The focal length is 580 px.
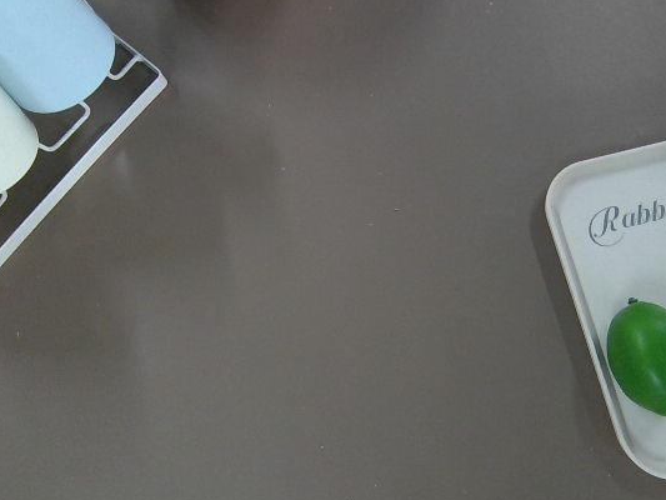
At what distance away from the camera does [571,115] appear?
0.434 meters

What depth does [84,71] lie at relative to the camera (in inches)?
14.39

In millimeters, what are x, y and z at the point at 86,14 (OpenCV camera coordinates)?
(-153, -146, 364)

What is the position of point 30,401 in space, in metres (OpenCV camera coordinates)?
(-0.214, 0.108, 0.422)

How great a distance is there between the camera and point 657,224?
16.22 inches

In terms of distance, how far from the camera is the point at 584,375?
397 mm

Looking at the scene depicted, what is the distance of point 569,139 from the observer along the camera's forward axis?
43.1cm

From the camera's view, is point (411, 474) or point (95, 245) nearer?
point (411, 474)

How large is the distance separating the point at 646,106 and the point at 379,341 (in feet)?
0.886

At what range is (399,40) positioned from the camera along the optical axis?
1.499 feet

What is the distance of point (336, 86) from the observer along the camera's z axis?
453 mm

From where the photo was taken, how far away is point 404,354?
40.9cm

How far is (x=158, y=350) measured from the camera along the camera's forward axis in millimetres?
422

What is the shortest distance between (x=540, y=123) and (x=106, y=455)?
1.297ft

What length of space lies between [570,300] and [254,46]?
31.0 centimetres

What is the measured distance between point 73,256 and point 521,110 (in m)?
0.356

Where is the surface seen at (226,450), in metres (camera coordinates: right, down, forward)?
(-0.073, 0.138, 0.405)

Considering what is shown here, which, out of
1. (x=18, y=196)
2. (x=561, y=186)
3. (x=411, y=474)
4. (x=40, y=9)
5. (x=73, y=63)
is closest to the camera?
(x=40, y=9)

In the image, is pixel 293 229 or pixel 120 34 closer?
pixel 293 229

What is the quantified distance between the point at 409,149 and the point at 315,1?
0.147 metres

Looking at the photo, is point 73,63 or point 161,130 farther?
point 161,130

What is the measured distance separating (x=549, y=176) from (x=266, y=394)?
25.9 cm

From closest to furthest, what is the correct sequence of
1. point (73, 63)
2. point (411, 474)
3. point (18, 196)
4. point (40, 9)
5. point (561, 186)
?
point (40, 9), point (73, 63), point (411, 474), point (561, 186), point (18, 196)
